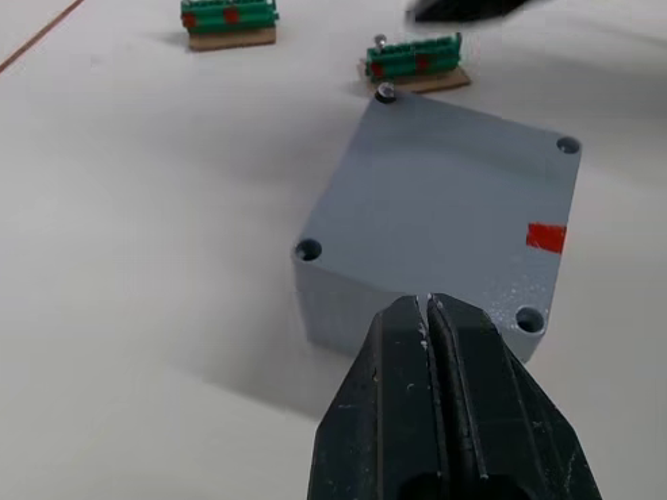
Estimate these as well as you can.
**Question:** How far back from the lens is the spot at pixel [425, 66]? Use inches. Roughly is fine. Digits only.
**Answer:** 10

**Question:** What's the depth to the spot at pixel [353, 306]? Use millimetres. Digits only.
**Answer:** 148

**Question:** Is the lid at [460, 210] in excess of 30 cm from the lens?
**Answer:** no

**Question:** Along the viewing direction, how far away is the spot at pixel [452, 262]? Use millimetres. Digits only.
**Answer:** 140

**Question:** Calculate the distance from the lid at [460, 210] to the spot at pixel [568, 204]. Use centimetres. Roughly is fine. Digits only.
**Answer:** 3

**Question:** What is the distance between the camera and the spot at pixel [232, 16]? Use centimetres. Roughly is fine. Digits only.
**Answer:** 27

